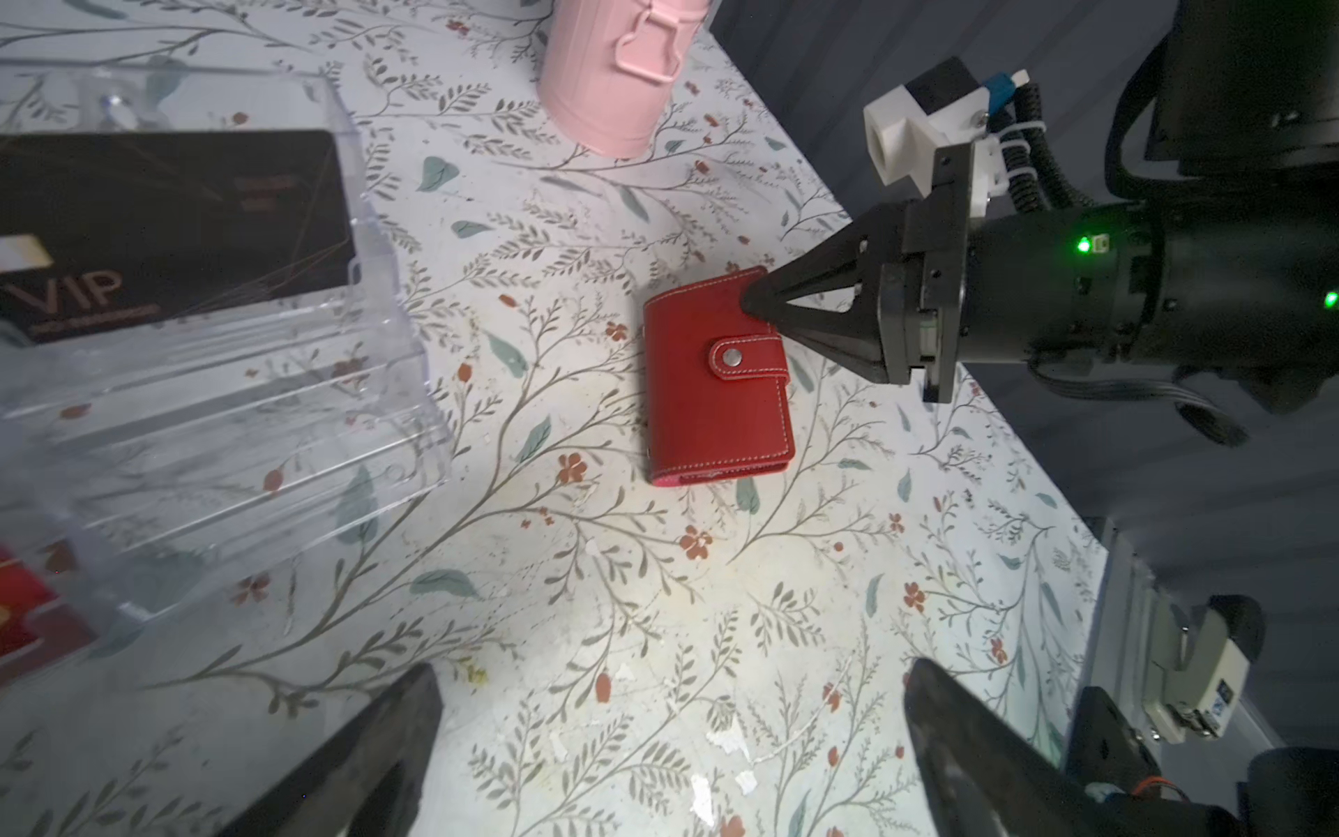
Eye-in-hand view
For grasp planning: is the width of the red wallet near (718, 376) less than 6 centimeters?
Answer: no
On screen, is the red wallet near (718, 376) positioned down or up compared with the pink pencil cup near (616, 42)?
Answer: down
